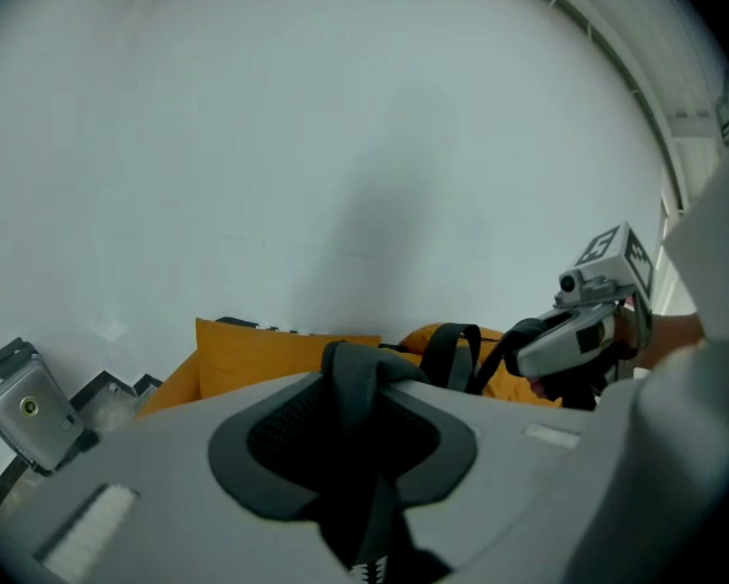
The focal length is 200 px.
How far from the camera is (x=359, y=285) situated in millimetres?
629

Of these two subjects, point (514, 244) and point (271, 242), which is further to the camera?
point (514, 244)

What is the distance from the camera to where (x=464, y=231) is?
600 millimetres

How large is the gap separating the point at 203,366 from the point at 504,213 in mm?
1085

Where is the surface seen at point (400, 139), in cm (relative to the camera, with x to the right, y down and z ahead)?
(11.4, -44.4, 48.3)

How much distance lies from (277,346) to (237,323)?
24.4 centimetres

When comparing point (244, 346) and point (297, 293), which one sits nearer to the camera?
point (244, 346)

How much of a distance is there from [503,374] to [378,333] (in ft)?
1.52

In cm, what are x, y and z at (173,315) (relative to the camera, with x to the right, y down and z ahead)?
(-77.8, 11.0, 59.7)

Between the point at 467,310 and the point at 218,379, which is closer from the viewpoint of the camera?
the point at 218,379

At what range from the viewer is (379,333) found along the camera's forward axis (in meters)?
0.70

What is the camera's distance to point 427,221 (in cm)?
57.8

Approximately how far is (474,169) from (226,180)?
78.6cm

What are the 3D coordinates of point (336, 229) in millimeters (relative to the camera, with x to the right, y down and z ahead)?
(-82, -186, 560)

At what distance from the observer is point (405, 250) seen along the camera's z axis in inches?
23.75

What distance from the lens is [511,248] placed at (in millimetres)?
639

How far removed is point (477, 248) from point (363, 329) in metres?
0.48

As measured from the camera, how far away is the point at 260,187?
490 mm

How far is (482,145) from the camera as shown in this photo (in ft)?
1.65

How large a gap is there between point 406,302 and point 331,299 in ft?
0.83

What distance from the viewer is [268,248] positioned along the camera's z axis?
55.8 cm
